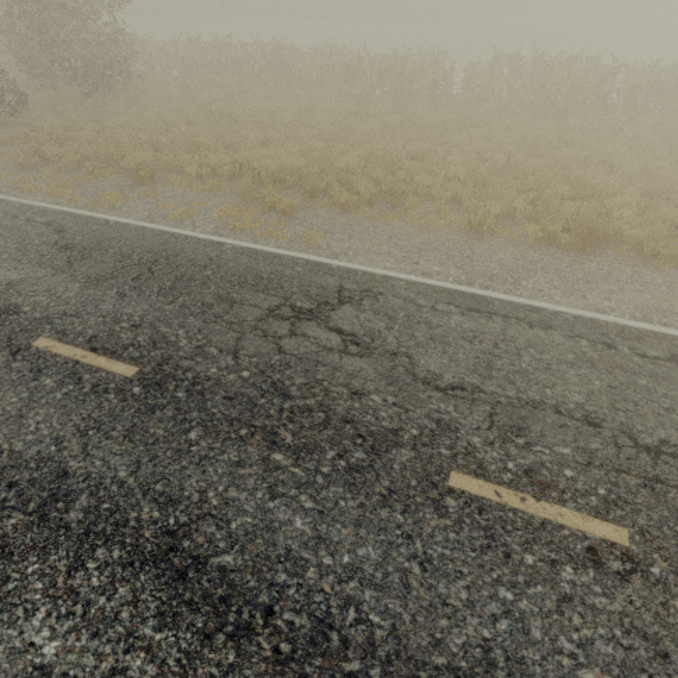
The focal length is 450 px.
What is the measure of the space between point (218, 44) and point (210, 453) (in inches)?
870

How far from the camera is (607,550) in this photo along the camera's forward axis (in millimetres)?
4062

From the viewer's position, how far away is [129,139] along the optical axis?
1365cm

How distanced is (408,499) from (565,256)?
6172 mm

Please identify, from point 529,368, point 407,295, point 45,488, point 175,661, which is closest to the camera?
point 175,661

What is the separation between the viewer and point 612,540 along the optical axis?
4.12 m

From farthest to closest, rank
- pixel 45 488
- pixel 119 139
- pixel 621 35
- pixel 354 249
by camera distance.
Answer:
1. pixel 621 35
2. pixel 119 139
3. pixel 354 249
4. pixel 45 488

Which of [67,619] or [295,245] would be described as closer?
[67,619]

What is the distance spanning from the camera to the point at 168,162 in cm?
1225

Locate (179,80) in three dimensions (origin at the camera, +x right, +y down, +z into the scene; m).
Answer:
(-7.42, -12.11, 20.34)

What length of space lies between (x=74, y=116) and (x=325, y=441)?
55.1 ft

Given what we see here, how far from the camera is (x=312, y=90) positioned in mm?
16979

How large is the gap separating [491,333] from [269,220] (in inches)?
222

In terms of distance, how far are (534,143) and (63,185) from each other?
506 inches

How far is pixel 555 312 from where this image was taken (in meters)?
6.81

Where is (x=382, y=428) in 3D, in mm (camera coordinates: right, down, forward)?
(493, 996, 5118)

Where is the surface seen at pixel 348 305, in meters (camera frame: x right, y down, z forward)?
(0.16, -0.54, 6.96)

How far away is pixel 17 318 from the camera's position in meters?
6.81

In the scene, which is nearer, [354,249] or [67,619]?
[67,619]

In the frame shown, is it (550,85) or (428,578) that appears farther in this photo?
(550,85)

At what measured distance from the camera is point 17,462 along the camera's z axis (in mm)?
4930

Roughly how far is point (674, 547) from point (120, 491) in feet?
17.2

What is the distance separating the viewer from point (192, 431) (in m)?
5.15
